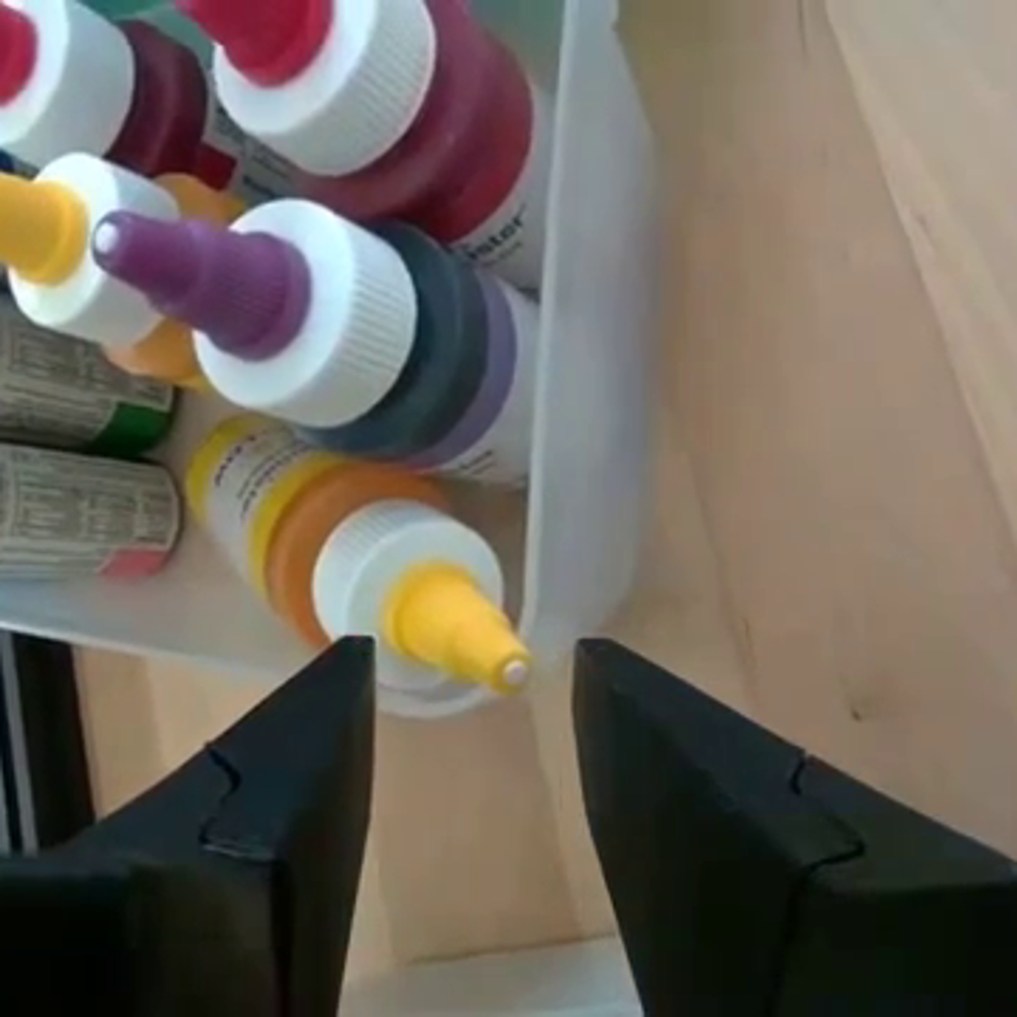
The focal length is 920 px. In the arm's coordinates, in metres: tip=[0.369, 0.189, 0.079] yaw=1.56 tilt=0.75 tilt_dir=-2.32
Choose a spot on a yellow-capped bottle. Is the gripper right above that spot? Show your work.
Yellow-capped bottle: pixel (377, 577)
Spot straight below the gripper: (506, 674)
Gap right in the picture ≈ -0.023 m
Gap up in the picture ≈ 0.014 m
Picture right, in the arm's axes = (cos(yaw), sin(yaw)) = (cos(1.56), sin(1.56)) = (0.011, 1.000)
Picture up, in the arm's axes = (-sin(yaw), cos(yaw)) = (-1.000, 0.011)
Move = gap right × picture right + gap up × picture up = -0.023 × (0.011, 1.000) + 0.014 × (-1.000, 0.011) = (-0.014, -0.023) m
New position = tip + move = (0.369, 0.189) + (-0.014, -0.023) = (0.355, 0.166) m
Length of the move = √((-0.014)² + (-0.023)²) = 0.027 m
Lined up (within 0.02 m)? 0.027 ≥ 0.02, so no
